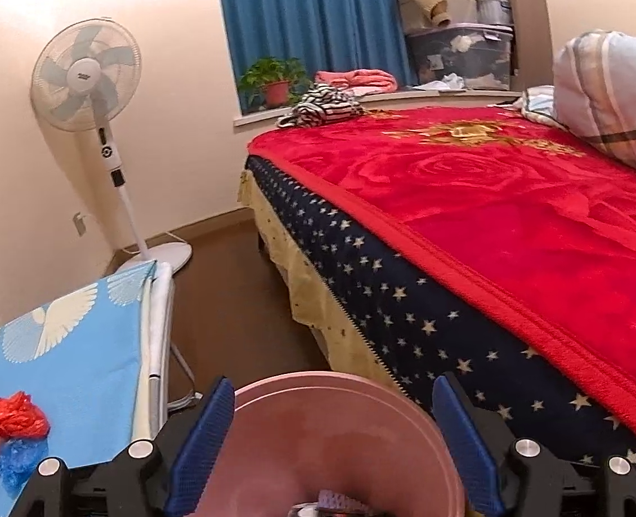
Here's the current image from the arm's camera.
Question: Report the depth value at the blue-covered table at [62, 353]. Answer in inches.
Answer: 16.2 in.

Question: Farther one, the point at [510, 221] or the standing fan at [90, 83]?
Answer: The standing fan at [90, 83].

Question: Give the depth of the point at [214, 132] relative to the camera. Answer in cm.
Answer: 146.4 cm.

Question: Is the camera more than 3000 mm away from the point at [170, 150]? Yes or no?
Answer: No.

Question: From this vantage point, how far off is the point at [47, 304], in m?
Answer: 0.530 m.

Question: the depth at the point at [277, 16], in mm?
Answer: 1829 mm.

